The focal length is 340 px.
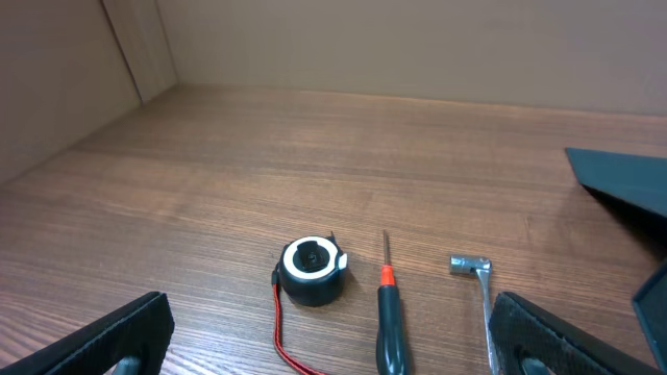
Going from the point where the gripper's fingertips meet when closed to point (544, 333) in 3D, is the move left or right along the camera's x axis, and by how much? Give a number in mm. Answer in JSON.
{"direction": "right", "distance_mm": 46}

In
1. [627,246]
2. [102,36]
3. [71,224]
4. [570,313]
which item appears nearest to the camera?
[570,313]

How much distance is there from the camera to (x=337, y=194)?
392 mm

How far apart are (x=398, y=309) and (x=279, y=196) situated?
19.6cm

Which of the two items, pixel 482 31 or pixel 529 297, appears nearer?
pixel 529 297

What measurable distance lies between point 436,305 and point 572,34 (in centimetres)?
45.7

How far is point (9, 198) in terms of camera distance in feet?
1.359

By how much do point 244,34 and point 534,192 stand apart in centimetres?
53.9

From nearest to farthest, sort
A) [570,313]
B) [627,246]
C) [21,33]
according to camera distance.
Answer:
[570,313]
[627,246]
[21,33]

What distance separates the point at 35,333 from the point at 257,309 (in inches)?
6.89

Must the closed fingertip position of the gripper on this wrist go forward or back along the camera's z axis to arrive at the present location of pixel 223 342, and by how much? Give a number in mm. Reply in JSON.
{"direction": "forward", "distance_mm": 158}

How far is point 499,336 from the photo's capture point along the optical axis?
9.1cm

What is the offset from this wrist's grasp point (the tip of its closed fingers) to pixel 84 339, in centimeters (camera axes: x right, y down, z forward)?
(-4.8, -0.4, -3.0)

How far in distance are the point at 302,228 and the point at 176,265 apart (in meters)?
0.124

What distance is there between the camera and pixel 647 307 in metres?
0.255

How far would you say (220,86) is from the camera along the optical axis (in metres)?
0.682

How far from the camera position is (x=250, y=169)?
43.9 centimetres

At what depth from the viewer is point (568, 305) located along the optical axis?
10.46 inches

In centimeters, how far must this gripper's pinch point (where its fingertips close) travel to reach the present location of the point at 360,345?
17.4

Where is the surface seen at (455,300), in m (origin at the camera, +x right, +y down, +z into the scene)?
(0.098, 0.091, 0.274)

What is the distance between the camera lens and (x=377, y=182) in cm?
40.5

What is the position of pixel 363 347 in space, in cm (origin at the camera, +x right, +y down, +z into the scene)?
(2.0, 11.6, 24.6)

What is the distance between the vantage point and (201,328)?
0.264m

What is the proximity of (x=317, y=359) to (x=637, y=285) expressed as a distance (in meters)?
0.269

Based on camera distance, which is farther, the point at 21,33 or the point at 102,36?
the point at 102,36

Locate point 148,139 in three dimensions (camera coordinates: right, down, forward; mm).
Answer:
(-290, -77, 522)

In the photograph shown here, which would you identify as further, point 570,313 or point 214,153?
point 214,153
